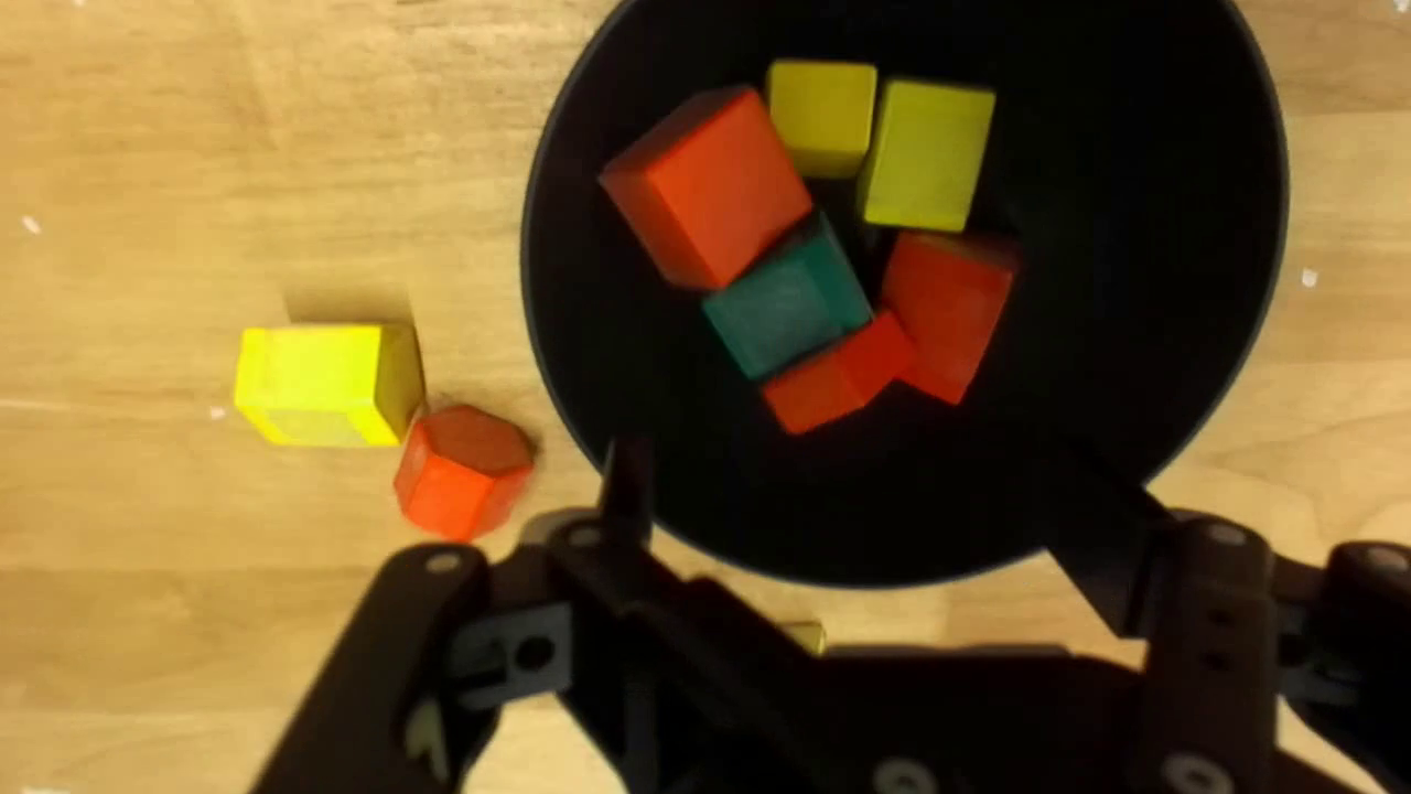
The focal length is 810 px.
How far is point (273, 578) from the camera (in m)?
0.308
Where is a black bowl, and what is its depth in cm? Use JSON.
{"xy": [1133, 180], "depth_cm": 20.6}
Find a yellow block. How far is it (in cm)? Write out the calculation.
Location: (325, 376)
Endpoints: (329, 325), (329, 446)
Apparent size = 446 - 325 = 121 px
True size ≈ 3.7 cm
Distance = focal length * true size / apparent size = 810 * 3.7 / 121 = 24.8 cm
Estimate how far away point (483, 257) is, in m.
0.250
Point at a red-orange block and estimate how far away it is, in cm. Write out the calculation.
Location: (467, 459)
Endpoints: (404, 450), (516, 496)
Apparent size = sqrt((516 - 404)^2 + (496 - 450)^2) = 121 px
True size ≈ 3.7 cm
Distance = focal length * true size / apparent size = 810 * 3.7 / 121 = 24.8 cm
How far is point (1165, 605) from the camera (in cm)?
9.5
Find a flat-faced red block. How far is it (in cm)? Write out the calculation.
Location: (708, 191)
Endpoints: (639, 239), (782, 143)
Apparent size = sqrt((782 - 639)^2 + (239 - 143)^2) = 172 px
True size ≈ 4.3 cm
Distance = focal length * true size / apparent size = 810 * 4.3 / 172 = 20.2 cm
